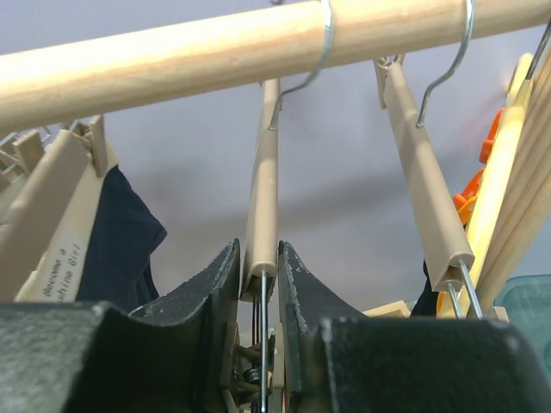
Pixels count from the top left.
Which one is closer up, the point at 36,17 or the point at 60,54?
point at 60,54
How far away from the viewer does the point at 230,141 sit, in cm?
37.9
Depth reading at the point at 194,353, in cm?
5.5
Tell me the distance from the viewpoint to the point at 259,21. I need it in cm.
13.4
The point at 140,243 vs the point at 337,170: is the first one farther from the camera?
no
